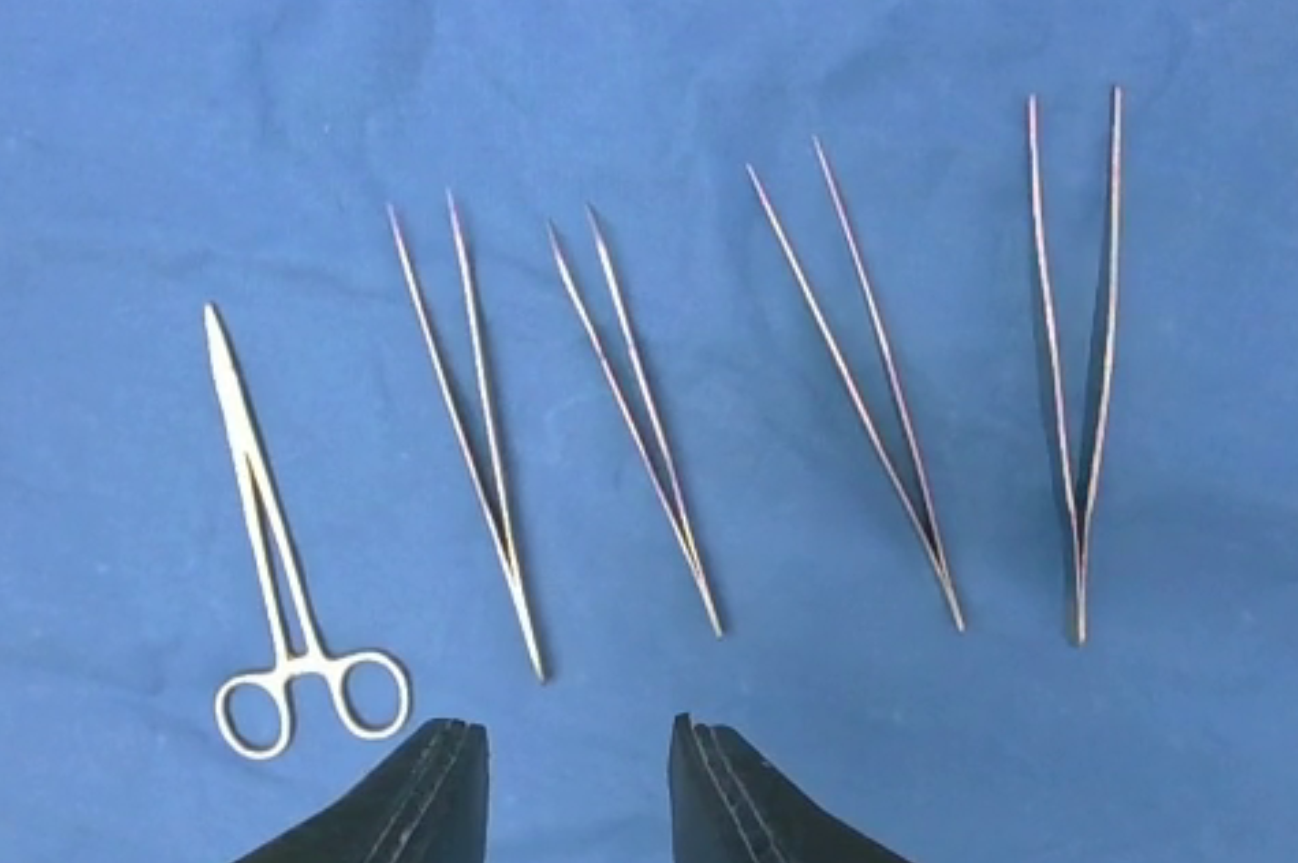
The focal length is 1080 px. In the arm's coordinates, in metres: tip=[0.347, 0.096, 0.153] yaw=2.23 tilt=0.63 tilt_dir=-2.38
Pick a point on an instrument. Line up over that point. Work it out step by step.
Instrument: at (301, 654)
Spot straight below the gripper: (610, 535)
Offset right in the image ≈ -0.087 m
Offset up in the image ≈ -0.035 m
Image right, in the arm's axes = (cos(yaw), sin(yaw)) = (cos(2.23), sin(2.23)) = (-0.612, 0.790)
Image up, in the arm's axes = (-sin(yaw), cos(yaw)) = (-0.790, -0.612)
Move = offset right × image right + offset up × image up = -0.087 × (-0.612, 0.790) + (-0.035) × (-0.790, -0.612) = (0.081, -0.047) m
Target = tip + move = (0.347, 0.096) + (0.081, -0.047) = (0.428, 0.049) m
Distance to move = √(0.081² + (-0.047)²) = 0.094 m
Lined up before moving (within 0.02 m)? 0.094 ≥ 0.02, so no
